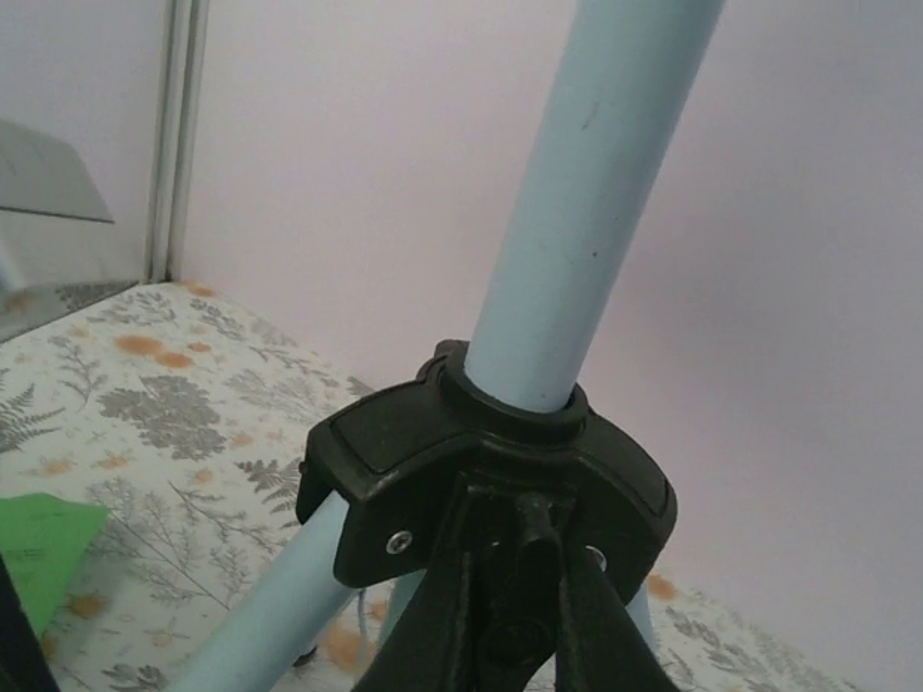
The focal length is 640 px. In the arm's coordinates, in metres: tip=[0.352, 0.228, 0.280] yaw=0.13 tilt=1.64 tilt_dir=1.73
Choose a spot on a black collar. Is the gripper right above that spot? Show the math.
Black collar: pixel (483, 474)
Going straight down, the gripper lands at: (520, 588)
Offset right in the picture ~ -0.010 m
Offset up in the picture ~ 0.005 m
Picture right, in the arm's axes = (cos(yaw), sin(yaw)) = (cos(0.13), sin(0.13)) = (0.992, 0.130)
Picture up, in the arm's axes = (-sin(yaw), cos(yaw)) = (-0.130, 0.992)
Move = offset right * picture right + offset up * picture up = -0.010 * (0.992, 0.130) + 0.005 * (-0.130, 0.992) = (-0.011, 0.004) m
New position = tip + move = (0.352, 0.228) + (-0.011, 0.004) = (0.341, 0.232) m
Distance to move = sqrt((-0.011)**2 + 0.004**2) = 0.012 m
Lined up (within 0.02 m)? 0.012 < 0.02, so yes
